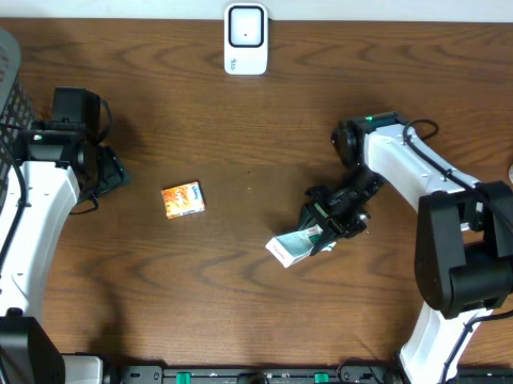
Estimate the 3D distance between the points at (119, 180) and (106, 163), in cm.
3.2
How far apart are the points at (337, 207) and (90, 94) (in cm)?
40.7
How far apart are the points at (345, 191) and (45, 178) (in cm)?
44.7
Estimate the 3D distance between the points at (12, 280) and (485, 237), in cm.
49.2
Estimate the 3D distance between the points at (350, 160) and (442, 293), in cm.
26.5
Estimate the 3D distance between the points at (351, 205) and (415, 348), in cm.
22.6
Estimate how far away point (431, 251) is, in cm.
50.3
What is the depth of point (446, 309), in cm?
50.8
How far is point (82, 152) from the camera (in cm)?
55.7
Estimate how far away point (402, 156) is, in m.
0.594
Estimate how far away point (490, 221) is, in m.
0.527
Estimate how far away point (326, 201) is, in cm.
78.8
